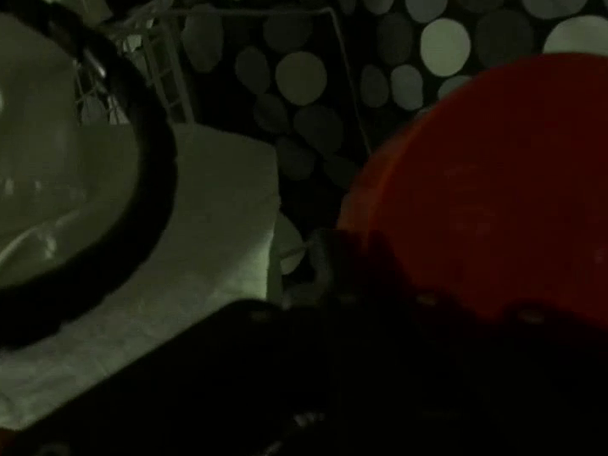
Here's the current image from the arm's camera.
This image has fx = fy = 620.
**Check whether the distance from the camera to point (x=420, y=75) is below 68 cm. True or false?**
True.

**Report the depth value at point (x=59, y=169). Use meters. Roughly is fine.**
0.36

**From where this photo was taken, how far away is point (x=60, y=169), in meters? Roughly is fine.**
0.36

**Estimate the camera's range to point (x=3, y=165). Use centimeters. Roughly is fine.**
34

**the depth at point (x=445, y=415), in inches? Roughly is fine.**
4

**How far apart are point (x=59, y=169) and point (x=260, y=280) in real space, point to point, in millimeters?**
159

